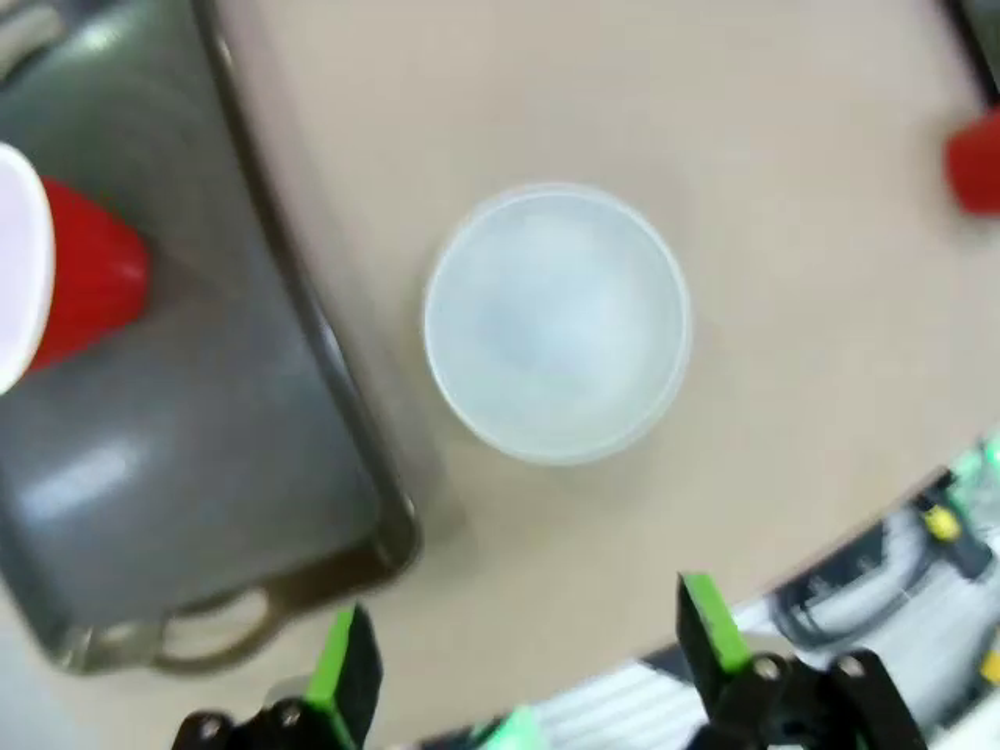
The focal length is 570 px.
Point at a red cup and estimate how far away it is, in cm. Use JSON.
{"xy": [94, 278], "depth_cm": 18.6}
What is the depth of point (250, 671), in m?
0.288
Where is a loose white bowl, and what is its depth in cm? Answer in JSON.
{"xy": [555, 321], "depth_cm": 25.6}
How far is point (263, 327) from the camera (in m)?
0.260
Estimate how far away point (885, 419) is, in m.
0.312
